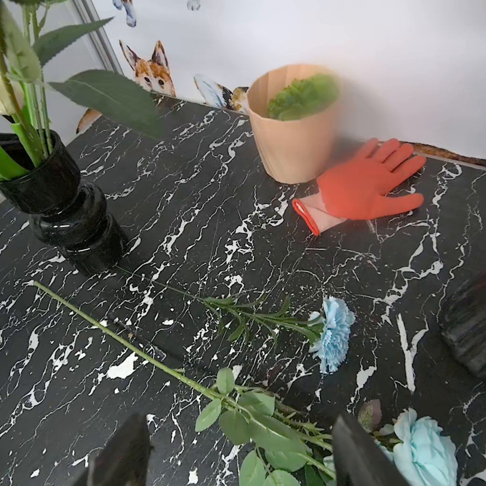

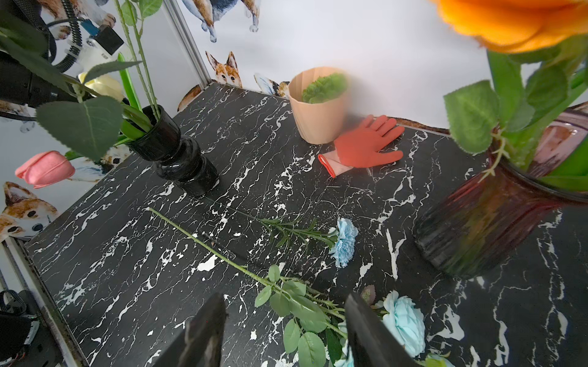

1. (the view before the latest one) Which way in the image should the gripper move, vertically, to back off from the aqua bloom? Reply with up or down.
up
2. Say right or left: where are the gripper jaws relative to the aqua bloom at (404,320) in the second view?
left
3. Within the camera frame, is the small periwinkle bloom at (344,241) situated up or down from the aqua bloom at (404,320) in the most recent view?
up
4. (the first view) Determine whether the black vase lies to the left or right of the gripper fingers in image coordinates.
left
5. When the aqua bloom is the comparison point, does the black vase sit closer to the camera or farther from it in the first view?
farther
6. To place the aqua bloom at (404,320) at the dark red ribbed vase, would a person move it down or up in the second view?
up
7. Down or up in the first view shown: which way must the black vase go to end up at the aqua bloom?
down
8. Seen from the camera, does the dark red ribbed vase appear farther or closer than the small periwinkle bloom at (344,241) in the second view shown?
closer
